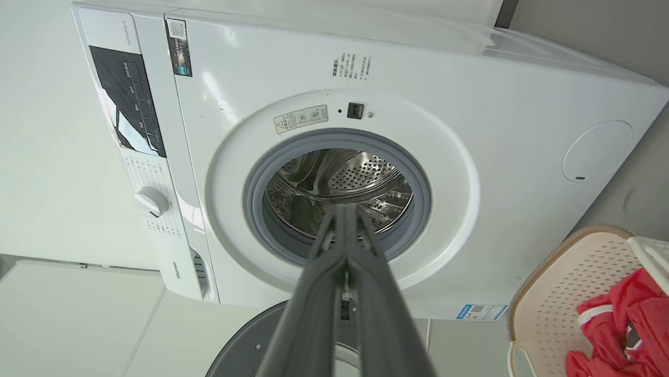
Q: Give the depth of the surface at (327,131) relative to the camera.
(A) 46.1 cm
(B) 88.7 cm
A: A
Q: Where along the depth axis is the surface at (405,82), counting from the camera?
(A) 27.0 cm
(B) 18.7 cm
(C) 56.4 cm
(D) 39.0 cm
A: D
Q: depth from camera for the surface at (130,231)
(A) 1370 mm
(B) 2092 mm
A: A
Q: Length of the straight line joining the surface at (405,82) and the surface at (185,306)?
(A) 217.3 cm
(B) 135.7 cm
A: B
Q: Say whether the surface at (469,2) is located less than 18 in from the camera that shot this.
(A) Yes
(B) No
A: B
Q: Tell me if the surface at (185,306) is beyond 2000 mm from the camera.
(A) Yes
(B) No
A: B
